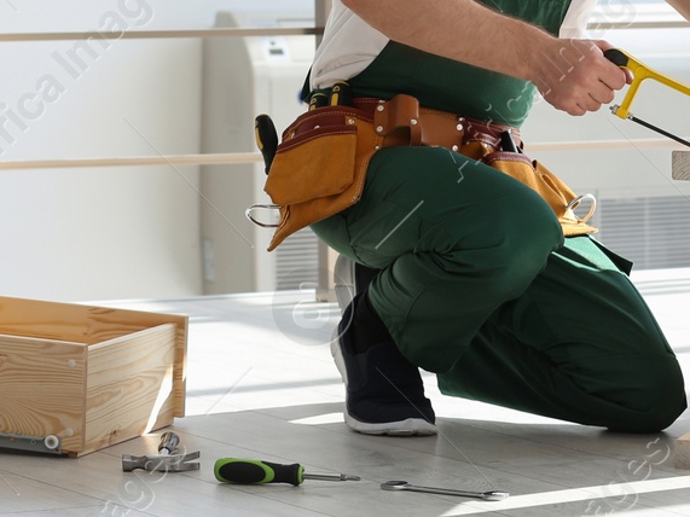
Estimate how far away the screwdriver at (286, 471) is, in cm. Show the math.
Opposite edges: (213, 469), (359, 479)
Actual span across the view ≈ 19.9 cm
Span in pixels = √((359 - 213)² + (479 - 469)²) = 146 px
Focal length ≈ 5020 px
Depth = focal length · actual span / span in pixels = 5020 · 19.9 / 146 = 684.2 cm
